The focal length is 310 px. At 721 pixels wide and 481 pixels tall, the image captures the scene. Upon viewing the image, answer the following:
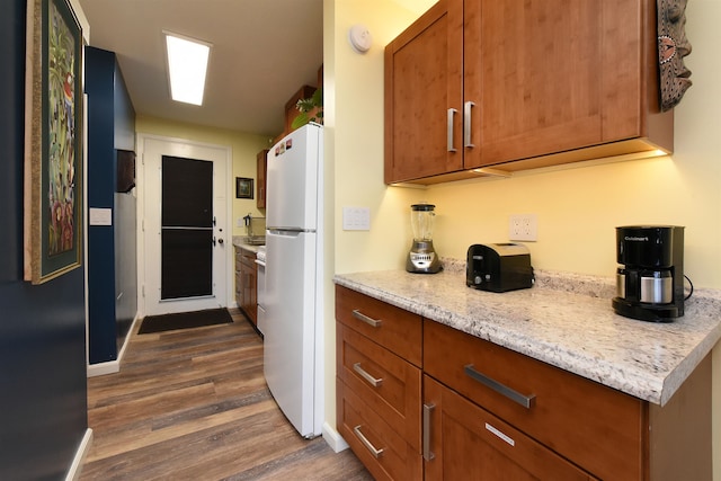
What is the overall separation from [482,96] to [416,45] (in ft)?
1.73

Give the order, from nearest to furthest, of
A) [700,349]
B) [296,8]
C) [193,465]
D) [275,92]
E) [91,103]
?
[700,349] < [193,465] < [296,8] < [91,103] < [275,92]

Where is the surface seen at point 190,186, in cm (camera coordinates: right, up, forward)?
(-216, 69, 396)

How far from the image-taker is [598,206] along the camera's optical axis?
113 cm

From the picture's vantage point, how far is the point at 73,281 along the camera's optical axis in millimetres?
1424

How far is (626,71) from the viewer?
828 millimetres

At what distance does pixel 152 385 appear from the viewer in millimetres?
2182

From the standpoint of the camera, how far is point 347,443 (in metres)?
1.47

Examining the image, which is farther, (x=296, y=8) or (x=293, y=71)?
(x=293, y=71)

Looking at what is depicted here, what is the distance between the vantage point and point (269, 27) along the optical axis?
2.09m

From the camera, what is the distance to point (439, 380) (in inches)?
37.4

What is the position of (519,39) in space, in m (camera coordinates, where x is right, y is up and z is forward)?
(0.54, 0.68, 1.06)

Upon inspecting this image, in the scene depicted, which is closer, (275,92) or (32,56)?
(32,56)

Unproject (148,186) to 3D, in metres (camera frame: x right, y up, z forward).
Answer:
(-2.53, 0.65, 3.72)

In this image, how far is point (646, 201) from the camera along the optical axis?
103 cm

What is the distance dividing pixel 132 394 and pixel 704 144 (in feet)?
10.0

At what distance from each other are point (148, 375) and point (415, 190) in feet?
7.75

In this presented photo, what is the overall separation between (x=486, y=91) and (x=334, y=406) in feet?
5.22

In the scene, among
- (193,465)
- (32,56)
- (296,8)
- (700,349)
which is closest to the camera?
(700,349)

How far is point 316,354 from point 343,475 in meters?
0.54

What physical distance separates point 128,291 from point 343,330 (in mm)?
2775

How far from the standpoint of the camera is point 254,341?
303cm
